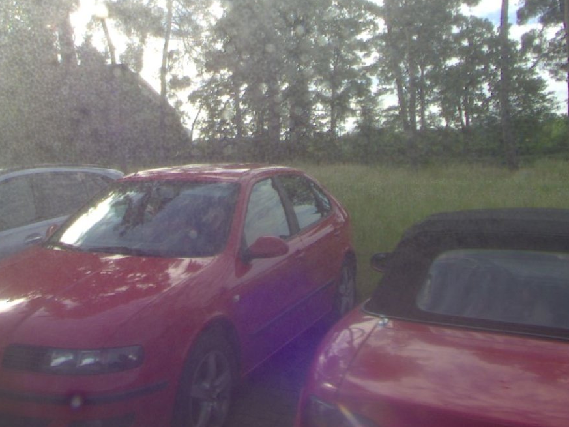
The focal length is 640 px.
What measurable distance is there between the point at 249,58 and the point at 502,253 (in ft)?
176

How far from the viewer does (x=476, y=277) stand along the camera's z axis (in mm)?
3960

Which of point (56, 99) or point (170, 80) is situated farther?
point (170, 80)

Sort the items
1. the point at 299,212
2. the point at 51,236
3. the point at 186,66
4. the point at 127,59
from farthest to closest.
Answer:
the point at 186,66, the point at 127,59, the point at 299,212, the point at 51,236

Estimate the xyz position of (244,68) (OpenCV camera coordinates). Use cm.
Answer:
(-318, -1072, 4911)

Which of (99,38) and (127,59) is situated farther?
(127,59)

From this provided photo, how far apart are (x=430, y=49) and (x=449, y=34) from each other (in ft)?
9.61

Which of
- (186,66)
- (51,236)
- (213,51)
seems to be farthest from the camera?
(186,66)

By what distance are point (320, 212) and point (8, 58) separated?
7.68 metres

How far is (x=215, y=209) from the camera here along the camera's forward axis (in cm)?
608

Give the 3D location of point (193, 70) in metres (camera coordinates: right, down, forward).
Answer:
(-8.36, -12.59, 57.47)

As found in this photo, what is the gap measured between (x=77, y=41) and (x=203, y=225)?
10585 mm

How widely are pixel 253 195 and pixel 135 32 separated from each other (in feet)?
31.8

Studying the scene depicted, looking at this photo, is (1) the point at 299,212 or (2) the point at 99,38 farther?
(2) the point at 99,38

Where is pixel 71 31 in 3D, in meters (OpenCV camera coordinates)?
(-4.38, -3.59, 12.46)

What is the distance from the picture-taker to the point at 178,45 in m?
54.9

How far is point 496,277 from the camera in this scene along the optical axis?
399 centimetres

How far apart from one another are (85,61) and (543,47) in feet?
144

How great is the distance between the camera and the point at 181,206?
5.15 metres

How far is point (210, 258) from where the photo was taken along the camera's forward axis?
3772 millimetres

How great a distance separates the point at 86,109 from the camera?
51.1 ft

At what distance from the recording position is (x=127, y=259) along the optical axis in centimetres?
368

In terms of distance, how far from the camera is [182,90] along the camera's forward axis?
182 feet
